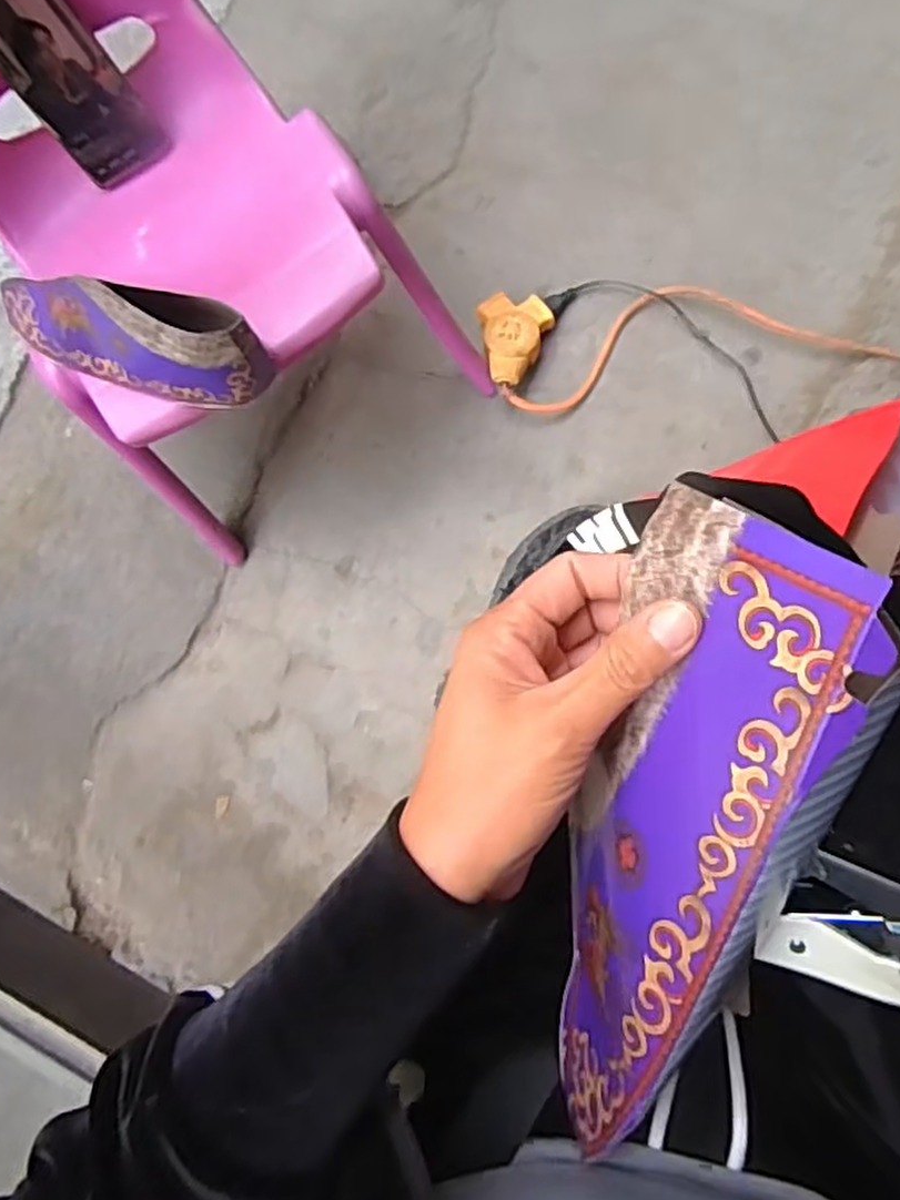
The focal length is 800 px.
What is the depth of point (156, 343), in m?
0.567
